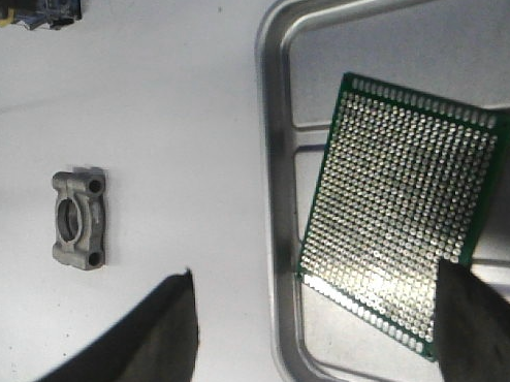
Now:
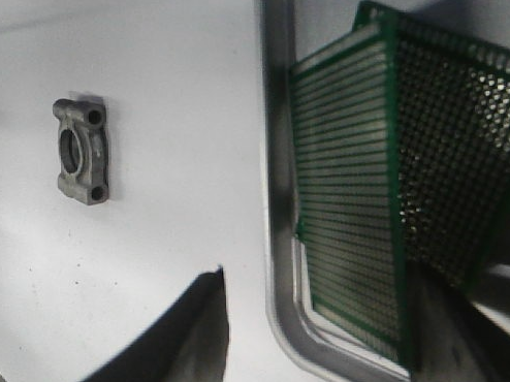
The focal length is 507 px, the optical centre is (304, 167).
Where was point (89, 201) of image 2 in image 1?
[86, 267]
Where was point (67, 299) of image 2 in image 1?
hidden
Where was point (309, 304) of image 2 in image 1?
[310, 340]
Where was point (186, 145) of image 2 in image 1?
[187, 205]
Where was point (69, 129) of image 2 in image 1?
[69, 199]
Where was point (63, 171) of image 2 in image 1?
[59, 240]
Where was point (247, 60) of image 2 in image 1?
[247, 126]
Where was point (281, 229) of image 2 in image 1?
[282, 273]
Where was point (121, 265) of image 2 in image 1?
hidden
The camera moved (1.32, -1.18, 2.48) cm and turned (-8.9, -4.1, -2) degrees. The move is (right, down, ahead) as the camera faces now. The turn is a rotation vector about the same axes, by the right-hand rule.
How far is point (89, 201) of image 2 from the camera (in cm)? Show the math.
In image 1: (86, 267)
Lens distortion: small
With the camera's turn undone = (86, 267) rotated by (8.9, 4.1, 2) degrees = (129, 179)
Disparity in x = 129 − 89 = 40 px
Pixels from centre = 129 − 304 = -175 px
Depth = (focal length × move right − pixels from centre × move ahead) ÷ disparity = (507 × 1.32 − (-175) × 2.48) ÷ 40 = (669.24 − (-434)) ÷ 40 = 1103.24 ÷ 40 = 27.6 cm
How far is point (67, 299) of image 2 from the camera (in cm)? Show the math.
In image 1: hidden, so can't triangulate
Depth by eye ≈ 33.9 cm
